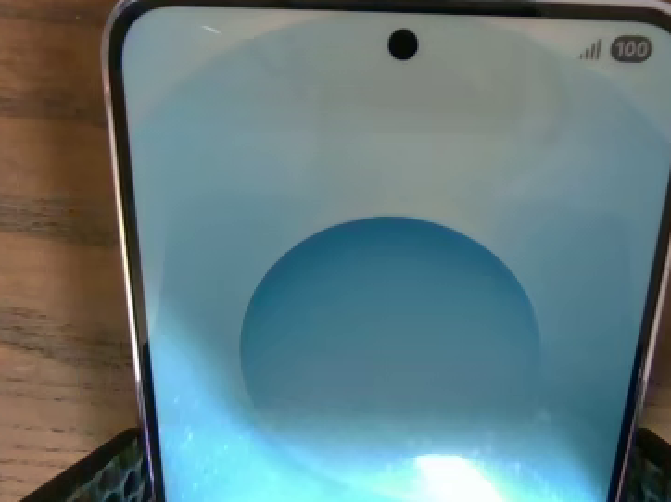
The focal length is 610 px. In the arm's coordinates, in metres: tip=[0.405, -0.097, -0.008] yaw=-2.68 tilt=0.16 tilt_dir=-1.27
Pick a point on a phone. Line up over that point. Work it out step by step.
Phone: at (403, 150)
Going straight down, the gripper lands at: (371, 467)
Gap right in the image: about 0.004 m
Gap up in the image: about 0.051 m
Image right, in the arm's axes = (cos(yaw), sin(yaw)) = (cos(-2.68), sin(-2.68)) = (-0.895, -0.445)
Image up, in the arm's axes = (-sin(yaw), cos(yaw)) = (0.445, -0.895)
Move = gap right * image right + gap up * image up = 0.004 * (-0.895, -0.445) + 0.051 * (0.445, -0.895) = (0.019, -0.047) m
Goal = tip + move = (0.405, -0.097) + (0.019, -0.047) = (0.424, -0.144) m
Distance to move = sqrt(0.019^2 + (-0.047)^2) = 0.051 m
Lined up before moving (within 0.02 m)? 0.051 >= 0.02, so no
